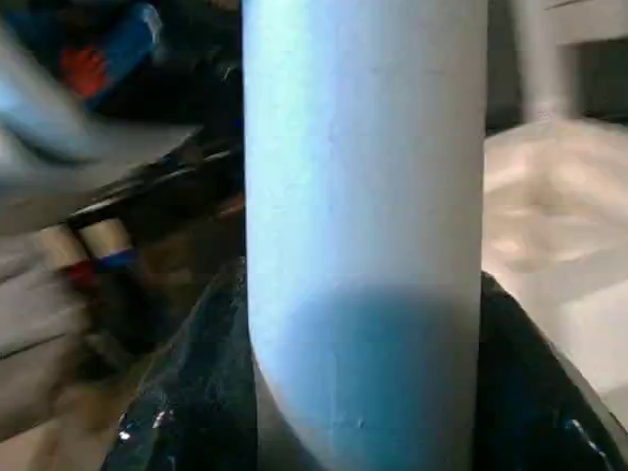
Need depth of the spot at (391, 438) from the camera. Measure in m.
approximately 0.066 m

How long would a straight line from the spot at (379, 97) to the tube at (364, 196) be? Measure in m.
approximately 0.015 m

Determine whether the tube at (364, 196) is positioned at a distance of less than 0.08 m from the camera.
yes

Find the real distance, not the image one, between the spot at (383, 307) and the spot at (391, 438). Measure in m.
approximately 0.021 m

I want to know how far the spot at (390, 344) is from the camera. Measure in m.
approximately 0.065 m

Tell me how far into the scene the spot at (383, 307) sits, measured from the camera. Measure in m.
approximately 0.065 m

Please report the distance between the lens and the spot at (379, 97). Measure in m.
approximately 0.062 m

